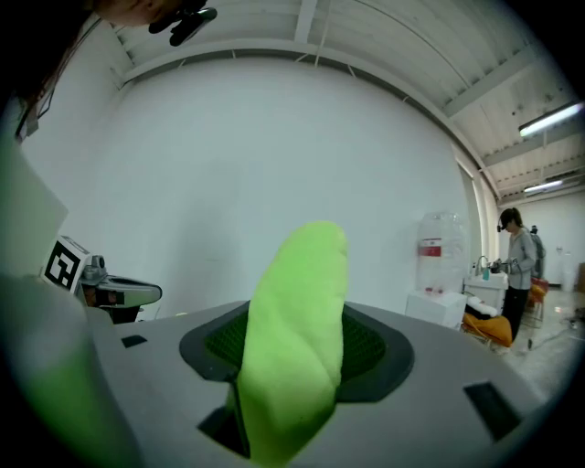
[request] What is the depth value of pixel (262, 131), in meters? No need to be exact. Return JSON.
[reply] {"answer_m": 0.61}
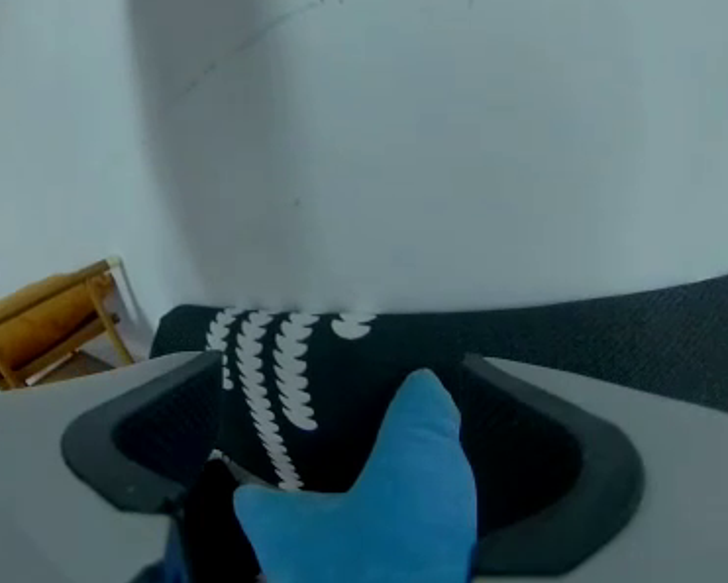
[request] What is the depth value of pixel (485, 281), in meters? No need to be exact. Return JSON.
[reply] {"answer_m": 0.25}
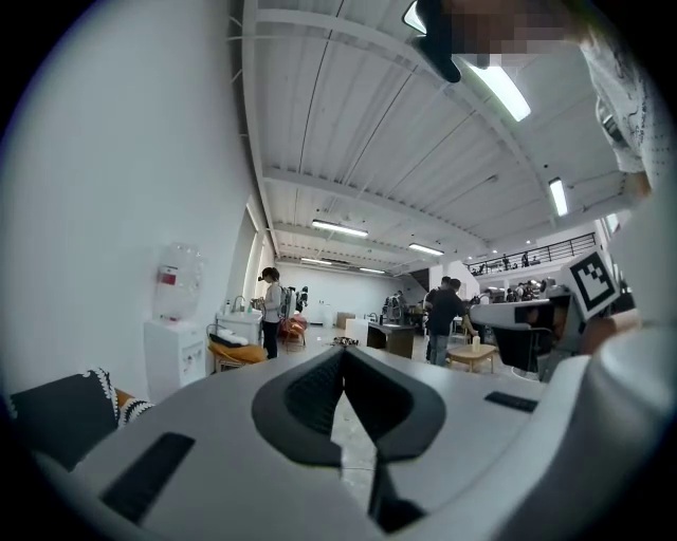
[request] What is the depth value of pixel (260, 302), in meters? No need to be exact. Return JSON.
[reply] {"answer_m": 2.02}
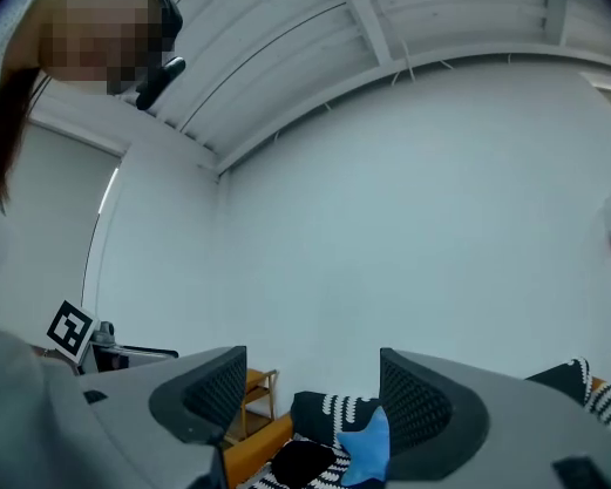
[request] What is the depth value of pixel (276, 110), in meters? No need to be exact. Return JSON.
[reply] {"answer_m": 1.46}
